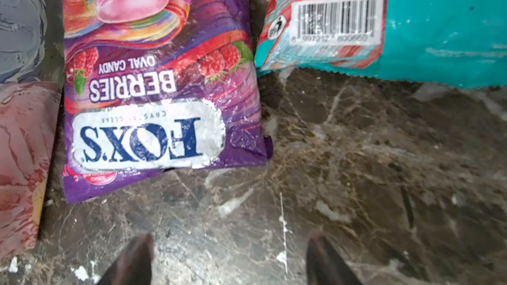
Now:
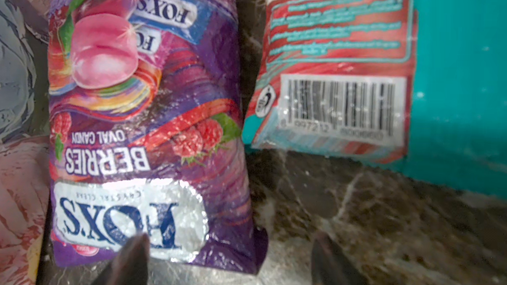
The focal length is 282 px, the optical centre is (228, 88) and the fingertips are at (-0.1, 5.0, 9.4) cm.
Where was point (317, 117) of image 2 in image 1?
[320, 30]
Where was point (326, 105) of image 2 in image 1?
[327, 20]
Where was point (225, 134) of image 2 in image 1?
[242, 57]
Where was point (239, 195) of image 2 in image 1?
[253, 105]
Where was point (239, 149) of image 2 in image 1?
[252, 70]
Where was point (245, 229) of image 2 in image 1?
[258, 132]
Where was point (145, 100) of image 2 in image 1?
[175, 29]
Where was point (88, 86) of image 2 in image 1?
[119, 21]
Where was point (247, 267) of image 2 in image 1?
[259, 162]
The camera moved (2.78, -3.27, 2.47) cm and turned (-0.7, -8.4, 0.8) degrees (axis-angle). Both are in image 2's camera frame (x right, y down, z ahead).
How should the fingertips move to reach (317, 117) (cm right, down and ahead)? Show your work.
Same point in image 1: (320, 30)
Lens distortion: small, but non-square pixels can throw off triangulation
Depth by eye ≈ 8.5 cm
Right of the camera = (x - centre x) × depth / focal length = (317 - 228) × 8.5 / 282 = 2.7 cm
Down from the camera = (y - centre y) × depth / focal length = (117 - 88) × 8.5 / 282 = 0.9 cm
From the fingertips = (right, down, depth) - fingertips = (2.7, 0.9, 8.5) - (-0.1, 5.0, 9.4) = (2.8, -4.1, -0.9) cm
Between the fingers? no
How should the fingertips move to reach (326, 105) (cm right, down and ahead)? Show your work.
Same point in image 1: (327, 20)
Lens distortion: small
Without the rotation = (327, 20) rotated by (0.7, 8.4, -0.8) degrees = (376, 10)
Shift in y = 10 - 105 = -95 px
Pixels from centre = 10 - 88 = -78 px
Depth = (focal length × move down - pixels from centre × move ahead) / shift = (282 × (-3.27) - (-78) × 2.47) / (-95) = (-922.14 - (-192.66)) / (-95) = -729.48 / (-95) = 7.7 cm
Right of the camera = (x - centre x) × depth / focal length = (326 - 228) × 7.7 / 282 = 2.7 cm
Down from the camera = (y - centre y) × depth / focal length = (105 - 88) × 7.7 / 282 = 0.5 cm
From the fingertips = (right, down, depth) - fingertips = (2.7, 0.5, 7.7) - (-0.1, 5.0, 9.4) = (2.8, -4.5, -1.7) cm
Between the fingers? no
